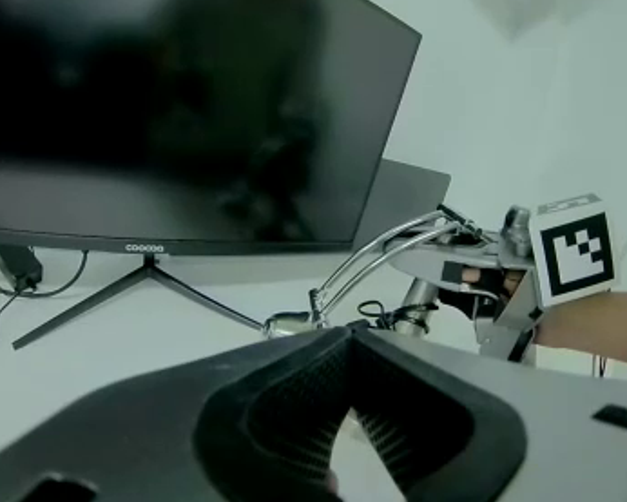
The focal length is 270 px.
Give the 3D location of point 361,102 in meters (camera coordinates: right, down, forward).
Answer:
(0.061, -0.196, 0.322)

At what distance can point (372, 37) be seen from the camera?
0.273 meters

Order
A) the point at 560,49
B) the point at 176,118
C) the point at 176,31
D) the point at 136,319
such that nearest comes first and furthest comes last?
the point at 176,31 → the point at 176,118 → the point at 136,319 → the point at 560,49

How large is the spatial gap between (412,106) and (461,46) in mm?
253

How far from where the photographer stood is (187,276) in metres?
0.437

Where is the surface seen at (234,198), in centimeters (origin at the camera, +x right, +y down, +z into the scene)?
(-9.7, -6.2, 32.8)

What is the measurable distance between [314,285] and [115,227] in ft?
1.103

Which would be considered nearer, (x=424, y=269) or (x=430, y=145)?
(x=424, y=269)

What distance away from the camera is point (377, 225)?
0.654 meters

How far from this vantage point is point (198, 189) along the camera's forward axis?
0.992 feet

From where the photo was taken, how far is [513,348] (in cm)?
20.9

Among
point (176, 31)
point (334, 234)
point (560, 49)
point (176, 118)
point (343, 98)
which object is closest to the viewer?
point (176, 31)

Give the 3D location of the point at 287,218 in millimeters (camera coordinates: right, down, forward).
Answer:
(-37, -45, 378)

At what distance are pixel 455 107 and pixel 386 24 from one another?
505 mm

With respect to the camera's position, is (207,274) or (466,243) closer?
(466,243)

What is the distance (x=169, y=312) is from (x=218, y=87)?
0.294 meters

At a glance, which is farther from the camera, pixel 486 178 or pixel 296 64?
pixel 486 178

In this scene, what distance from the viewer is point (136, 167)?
25.8 centimetres

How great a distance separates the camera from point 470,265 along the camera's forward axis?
20.3 centimetres

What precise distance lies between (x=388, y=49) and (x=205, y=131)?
0.258 meters

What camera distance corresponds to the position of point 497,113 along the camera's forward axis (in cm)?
72.2

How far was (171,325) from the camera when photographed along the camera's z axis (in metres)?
0.349

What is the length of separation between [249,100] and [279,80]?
1.63 inches
